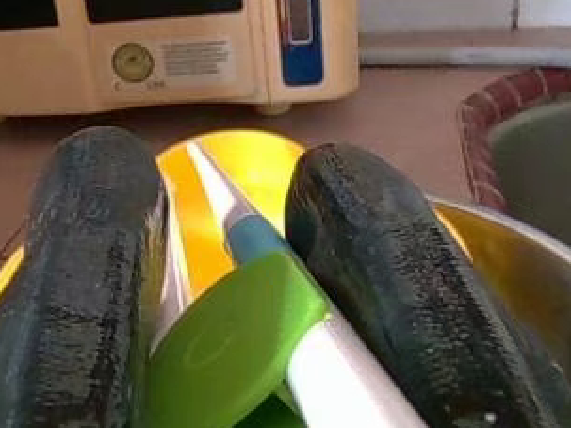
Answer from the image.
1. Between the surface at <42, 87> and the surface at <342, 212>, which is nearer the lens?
The surface at <342, 212>
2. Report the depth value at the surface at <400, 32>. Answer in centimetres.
49.5 cm
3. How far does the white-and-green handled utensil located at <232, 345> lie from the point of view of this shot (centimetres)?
7.2 cm
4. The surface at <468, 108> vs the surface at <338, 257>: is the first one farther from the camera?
Yep
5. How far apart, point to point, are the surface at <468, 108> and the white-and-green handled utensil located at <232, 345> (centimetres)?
34.2 cm
